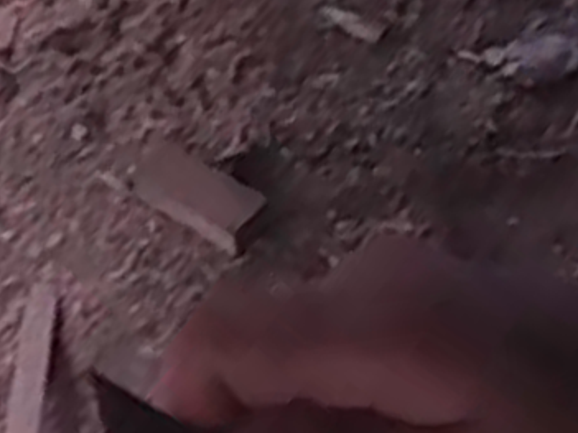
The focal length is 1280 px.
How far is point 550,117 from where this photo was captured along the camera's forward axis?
103.1 cm

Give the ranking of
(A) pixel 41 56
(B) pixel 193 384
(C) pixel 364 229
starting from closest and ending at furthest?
(B) pixel 193 384, (C) pixel 364 229, (A) pixel 41 56

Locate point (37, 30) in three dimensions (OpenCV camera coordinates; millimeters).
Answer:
(-226, -167, 1152)

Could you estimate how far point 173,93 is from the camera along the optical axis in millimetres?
1082

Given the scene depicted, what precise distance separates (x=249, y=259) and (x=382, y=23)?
0.276 m

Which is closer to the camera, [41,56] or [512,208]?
[512,208]

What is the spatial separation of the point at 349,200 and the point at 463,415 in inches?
28.65

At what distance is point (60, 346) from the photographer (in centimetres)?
93.8

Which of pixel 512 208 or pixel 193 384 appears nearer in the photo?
pixel 193 384

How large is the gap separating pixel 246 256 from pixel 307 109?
0.147 meters

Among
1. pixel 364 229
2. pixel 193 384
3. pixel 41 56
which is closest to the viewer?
pixel 193 384

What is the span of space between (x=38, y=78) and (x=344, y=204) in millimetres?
311

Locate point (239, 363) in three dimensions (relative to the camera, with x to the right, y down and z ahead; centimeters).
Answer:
(-1.0, 2.9, 25.6)

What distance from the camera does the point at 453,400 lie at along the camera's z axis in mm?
258

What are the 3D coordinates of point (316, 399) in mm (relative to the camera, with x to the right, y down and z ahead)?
(6, 37, 262)

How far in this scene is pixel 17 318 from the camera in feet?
3.156

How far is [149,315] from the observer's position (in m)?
0.942

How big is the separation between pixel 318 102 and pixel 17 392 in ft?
1.107

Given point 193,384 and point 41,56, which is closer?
point 193,384

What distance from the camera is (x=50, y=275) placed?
98.1 cm

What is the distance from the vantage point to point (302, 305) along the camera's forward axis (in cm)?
26.5

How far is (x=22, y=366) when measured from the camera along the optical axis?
93.1 cm

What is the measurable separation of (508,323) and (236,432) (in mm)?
61
